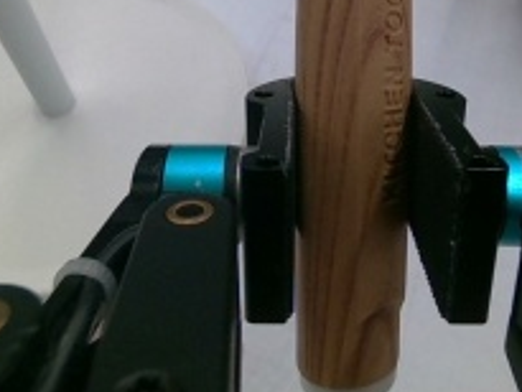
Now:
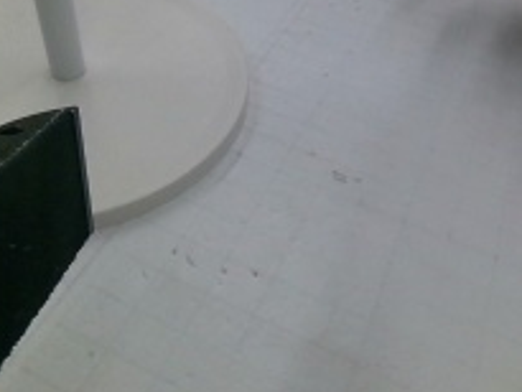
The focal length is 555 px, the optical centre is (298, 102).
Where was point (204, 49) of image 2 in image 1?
[199, 56]
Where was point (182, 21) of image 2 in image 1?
[171, 23]
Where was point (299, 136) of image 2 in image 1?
hidden
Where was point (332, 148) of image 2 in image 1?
hidden
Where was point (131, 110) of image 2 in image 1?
[129, 144]
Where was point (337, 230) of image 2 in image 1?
hidden
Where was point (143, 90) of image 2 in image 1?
[139, 117]
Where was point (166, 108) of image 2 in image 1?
[166, 136]
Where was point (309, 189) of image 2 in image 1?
hidden
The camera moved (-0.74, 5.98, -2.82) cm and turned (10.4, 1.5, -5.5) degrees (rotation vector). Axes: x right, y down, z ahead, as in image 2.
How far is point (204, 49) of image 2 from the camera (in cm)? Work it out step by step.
In image 1: (199, 56)
Lens distortion: small
Corrected for the turn = (199, 56) rotated by (-10.4, -1.5, 5.5) degrees = (184, 147)
Shift in y = 147 − 49 = 98 px
Pixels from centre = 147 − 102 = 45 px
Depth = (focal length × move down − pixels from centre × move ahead) / shift = (555 × 5.98 − 45 × (-2.82)) / 98 = (3318.9 − (-126.9)) / 98 = 3445.8 / 98 = 35.2 cm
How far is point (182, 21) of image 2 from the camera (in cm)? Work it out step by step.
In image 1: (171, 23)
Lens distortion: small
Corrected for the turn = (171, 23) rotated by (-10.4, -1.5, 5.5) degrees = (160, 112)
Shift in y = 112 − 21 = 91 px
Pixels from centre = 112 − 102 = 10 px
Depth = (focal length × move down − pixels from centre × move ahead) / shift = (555 × 5.98 − 10 × (-2.82)) / 91 = (3318.9 − (-28.2)) / 91 = 3347.1 / 91 = 36.8 cm
